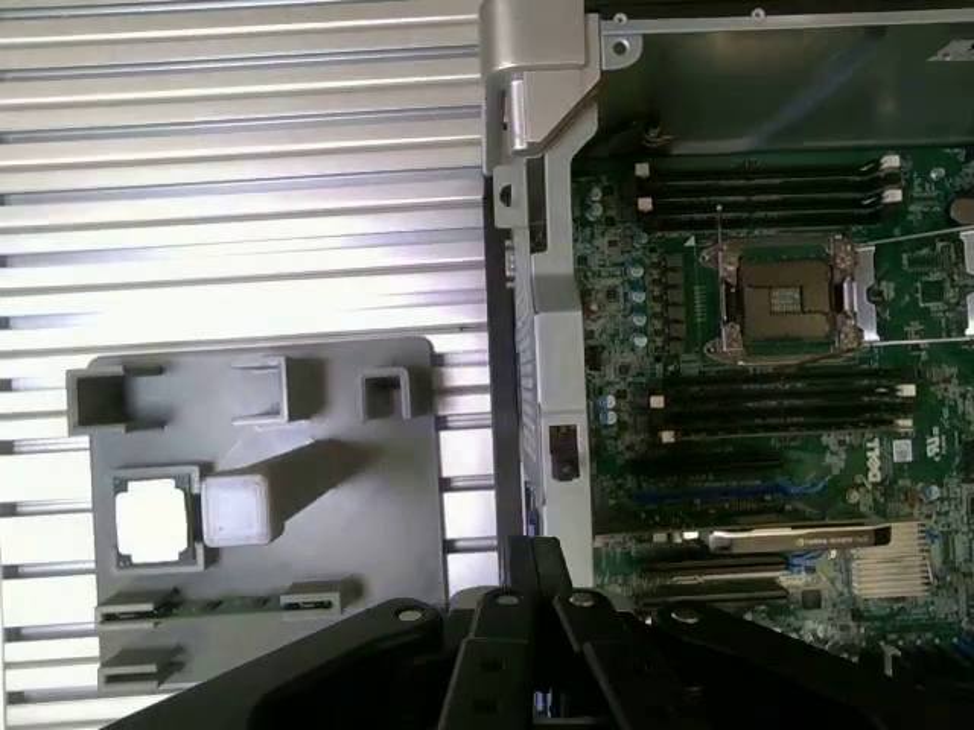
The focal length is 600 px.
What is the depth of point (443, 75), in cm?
38.4
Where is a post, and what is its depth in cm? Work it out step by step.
Location: (242, 511)
Edges: (232, 477), (238, 545)
Size in pixels = sqrt((238 - 232)^2 + (545 - 477)^2) = 68 px
Real size: about 2.7 cm
Depth = focal length * real size / size in pixels = 600 * 2.7 / 68 = 23.8 cm
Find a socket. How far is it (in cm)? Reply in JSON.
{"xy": [784, 298], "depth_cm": 36.1}
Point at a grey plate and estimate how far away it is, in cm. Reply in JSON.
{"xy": [381, 516], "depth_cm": 37.2}
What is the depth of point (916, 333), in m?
0.364
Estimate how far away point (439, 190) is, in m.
0.380
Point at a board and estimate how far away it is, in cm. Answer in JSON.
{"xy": [761, 455], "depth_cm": 36.1}
